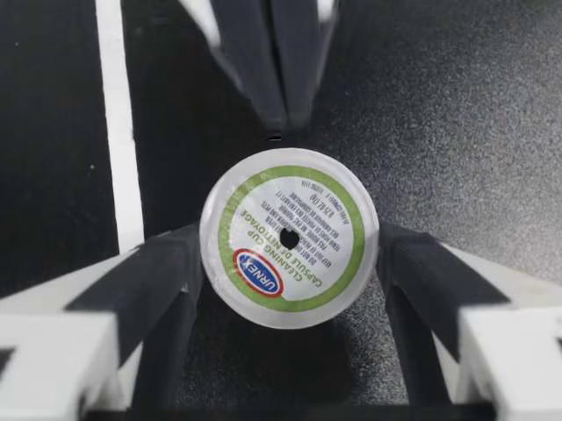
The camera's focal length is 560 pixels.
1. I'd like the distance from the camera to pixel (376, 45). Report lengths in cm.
19.3 centimeters
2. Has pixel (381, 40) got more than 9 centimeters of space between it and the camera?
yes
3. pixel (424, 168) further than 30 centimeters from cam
no
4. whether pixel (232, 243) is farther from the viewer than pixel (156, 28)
no
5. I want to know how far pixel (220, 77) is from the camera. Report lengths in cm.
18.9 centimeters
